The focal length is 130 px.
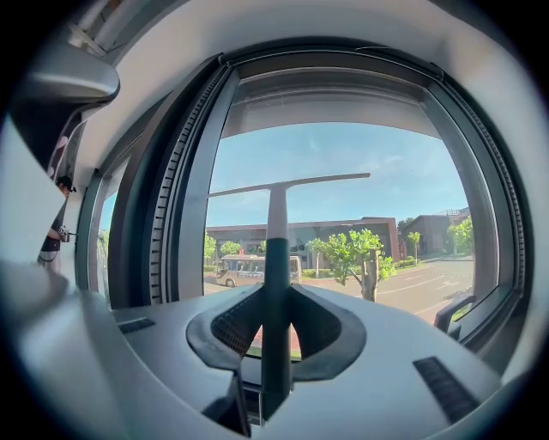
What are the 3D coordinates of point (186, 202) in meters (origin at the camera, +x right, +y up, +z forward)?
(-0.138, 0.029, 0.175)

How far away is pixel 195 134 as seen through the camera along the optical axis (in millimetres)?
181

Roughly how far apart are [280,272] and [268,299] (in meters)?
0.02

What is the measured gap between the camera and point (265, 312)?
8.7 centimetres

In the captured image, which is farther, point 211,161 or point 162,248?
point 211,161

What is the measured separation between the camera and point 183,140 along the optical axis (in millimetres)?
163

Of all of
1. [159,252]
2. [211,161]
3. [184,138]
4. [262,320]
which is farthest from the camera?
[211,161]

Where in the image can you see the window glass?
[386, 163]

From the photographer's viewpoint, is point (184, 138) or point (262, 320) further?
point (184, 138)

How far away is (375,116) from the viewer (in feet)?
0.94

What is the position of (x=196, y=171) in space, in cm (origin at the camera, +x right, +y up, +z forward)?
(-13.5, 8.4, 19.2)

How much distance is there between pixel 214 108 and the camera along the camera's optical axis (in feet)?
0.70

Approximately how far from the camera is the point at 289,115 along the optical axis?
32.1 centimetres

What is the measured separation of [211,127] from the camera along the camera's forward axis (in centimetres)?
21.3

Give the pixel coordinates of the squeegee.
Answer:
(276, 224)

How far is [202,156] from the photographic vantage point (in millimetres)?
199

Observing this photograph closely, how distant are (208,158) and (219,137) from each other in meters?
0.07

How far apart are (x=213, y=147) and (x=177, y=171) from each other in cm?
9.9

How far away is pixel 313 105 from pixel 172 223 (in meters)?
0.48

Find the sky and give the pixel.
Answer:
(360, 150)
